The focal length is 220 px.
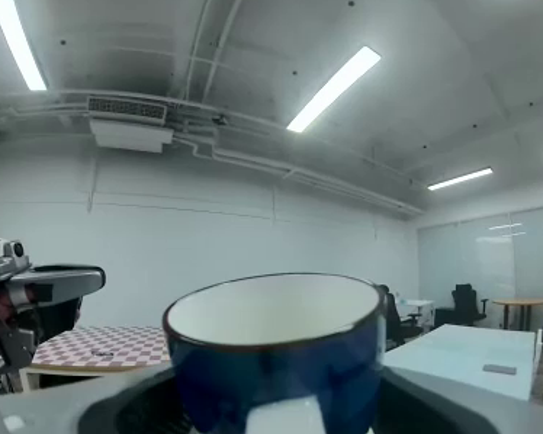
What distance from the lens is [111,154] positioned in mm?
2804

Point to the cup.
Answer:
(273, 354)

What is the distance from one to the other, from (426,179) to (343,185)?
285.2 cm

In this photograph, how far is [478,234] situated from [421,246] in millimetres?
1484

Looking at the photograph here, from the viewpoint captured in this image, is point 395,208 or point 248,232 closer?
point 248,232

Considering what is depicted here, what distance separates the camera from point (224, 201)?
3.360 metres

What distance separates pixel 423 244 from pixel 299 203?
3.634 meters

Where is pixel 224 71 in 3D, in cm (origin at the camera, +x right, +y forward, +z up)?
(-60.8, 263.7, 188.5)

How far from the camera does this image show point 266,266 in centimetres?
339.3

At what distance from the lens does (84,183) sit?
2.571 metres

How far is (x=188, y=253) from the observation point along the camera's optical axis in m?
2.950

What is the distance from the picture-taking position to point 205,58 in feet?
7.433

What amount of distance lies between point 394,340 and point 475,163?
13.604ft

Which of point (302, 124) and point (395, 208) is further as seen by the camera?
point (395, 208)

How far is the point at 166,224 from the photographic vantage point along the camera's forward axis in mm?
2924

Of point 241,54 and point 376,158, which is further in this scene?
point 376,158

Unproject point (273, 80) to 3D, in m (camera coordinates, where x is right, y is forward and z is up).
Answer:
(0.016, 2.830, 1.863)

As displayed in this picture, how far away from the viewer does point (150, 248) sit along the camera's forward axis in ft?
9.041
